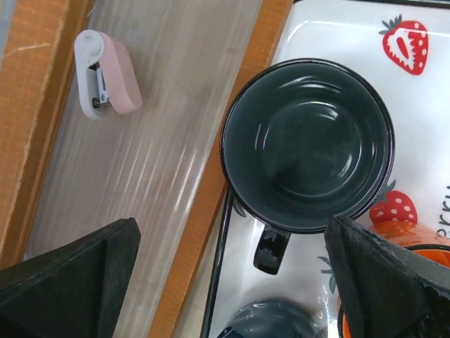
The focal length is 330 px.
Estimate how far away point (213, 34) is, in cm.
26.8
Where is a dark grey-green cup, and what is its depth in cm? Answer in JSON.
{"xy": [306, 138], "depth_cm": 25.1}
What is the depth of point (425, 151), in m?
0.24
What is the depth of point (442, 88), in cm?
23.1
